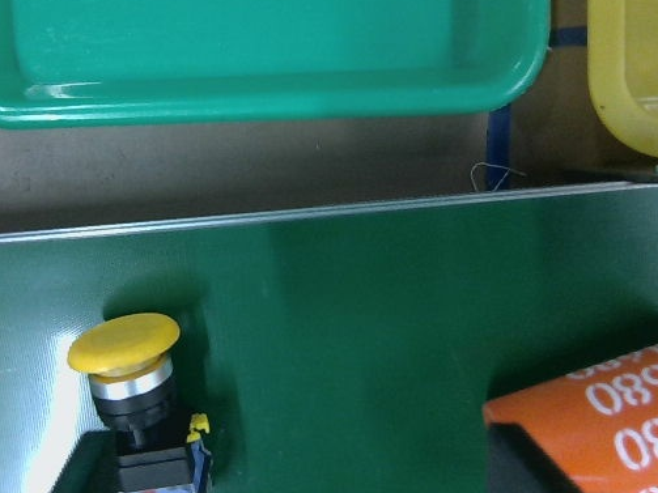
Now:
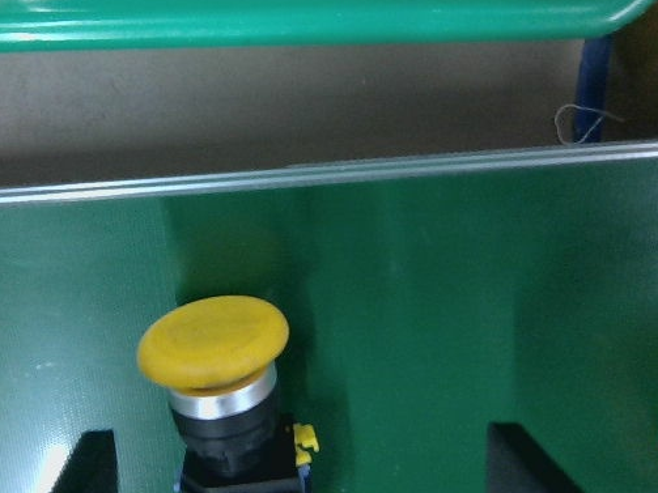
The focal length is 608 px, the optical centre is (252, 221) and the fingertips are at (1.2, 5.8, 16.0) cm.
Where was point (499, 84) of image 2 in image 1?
[423, 148]
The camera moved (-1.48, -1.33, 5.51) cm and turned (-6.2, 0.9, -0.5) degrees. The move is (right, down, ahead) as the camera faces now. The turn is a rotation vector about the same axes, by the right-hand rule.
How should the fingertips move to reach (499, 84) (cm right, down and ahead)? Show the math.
Same point in image 1: (423, 148)
Lens distortion: small
Without the rotation = (423, 148) rotated by (6.2, -0.9, 0.5) degrees = (417, 82)
Shift in x = 417 - 499 = -82 px
Pixels from centre = 417 - 252 = 165 px
Depth = (focal length * move right - pixels from centre * move ahead) / shift = (608 * (-1.48) - 165 * 5.51) / (-82) = (-899.84 - 909.15) / (-82) = -1808.99 / (-82) = 22.1 cm
Right of the camera = (x - centre x) * depth / focal length = (499 - 252) * 22.1 / 608 = 9.0 cm
Down from the camera = (y - centre y) * depth / focal length = (84 - 221) * 22.1 / 608 = -5.0 cm
From the fingertips = (right, down, depth) - fingertips = (9.0, -5.0, 22.1) - (1.2, 5.8, 16.0) = (7.8, -10.8, 6.1) cm
Between the fingers? no
